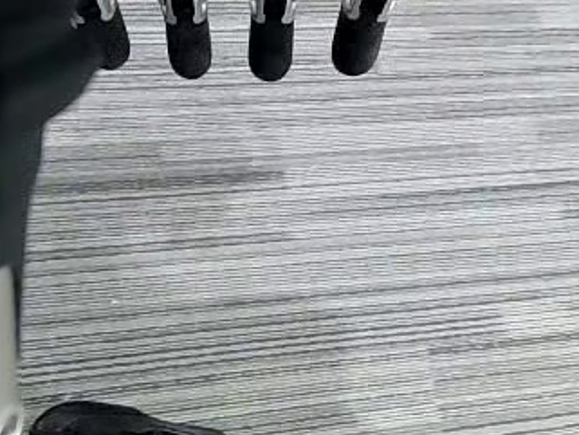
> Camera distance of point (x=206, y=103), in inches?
24.5 inches
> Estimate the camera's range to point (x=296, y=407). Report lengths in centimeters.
57.1 centimeters
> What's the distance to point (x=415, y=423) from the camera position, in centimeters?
59.5 centimeters
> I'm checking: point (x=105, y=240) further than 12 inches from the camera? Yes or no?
yes
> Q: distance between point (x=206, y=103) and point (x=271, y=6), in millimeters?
465 millimeters
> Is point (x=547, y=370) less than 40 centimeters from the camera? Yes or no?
no
